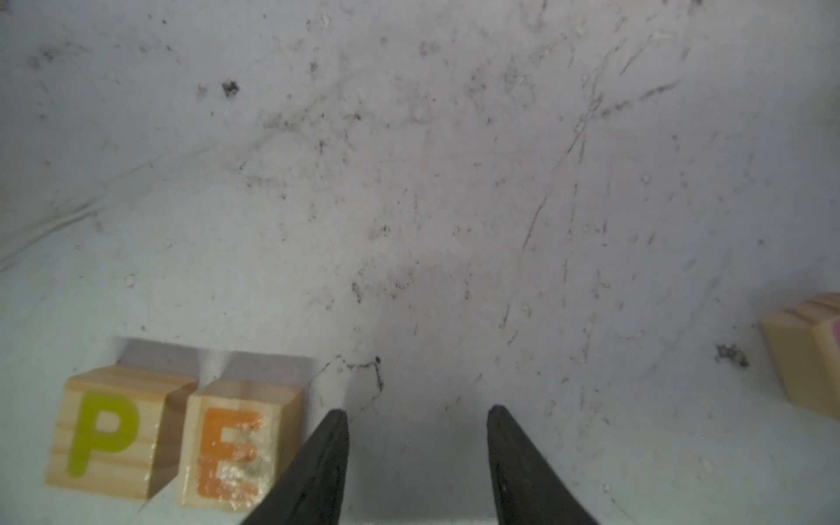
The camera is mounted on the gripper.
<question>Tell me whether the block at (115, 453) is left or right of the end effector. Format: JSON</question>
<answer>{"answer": "left"}</answer>
